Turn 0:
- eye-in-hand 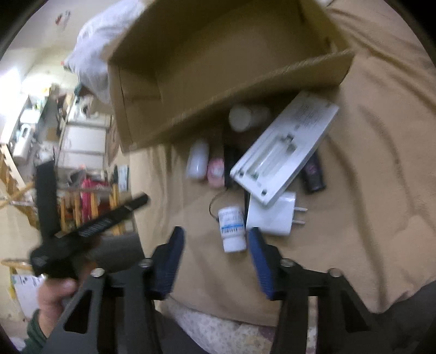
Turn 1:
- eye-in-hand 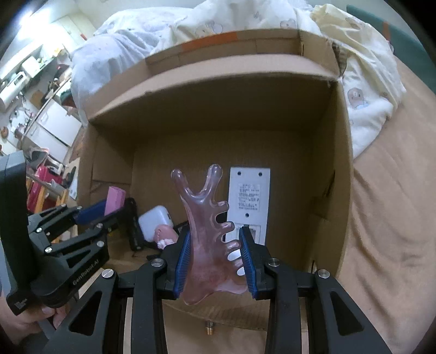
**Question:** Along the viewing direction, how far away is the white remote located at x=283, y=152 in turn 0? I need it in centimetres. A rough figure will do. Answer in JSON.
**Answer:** {"value_cm": 14}

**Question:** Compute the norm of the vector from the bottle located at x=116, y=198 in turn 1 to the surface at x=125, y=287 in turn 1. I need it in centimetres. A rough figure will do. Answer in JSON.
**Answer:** {"value_cm": 13}

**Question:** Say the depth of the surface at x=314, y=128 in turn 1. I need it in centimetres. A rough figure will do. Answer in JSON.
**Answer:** {"value_cm": 15}

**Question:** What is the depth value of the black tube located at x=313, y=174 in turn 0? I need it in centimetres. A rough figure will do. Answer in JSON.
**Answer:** {"value_cm": 14}

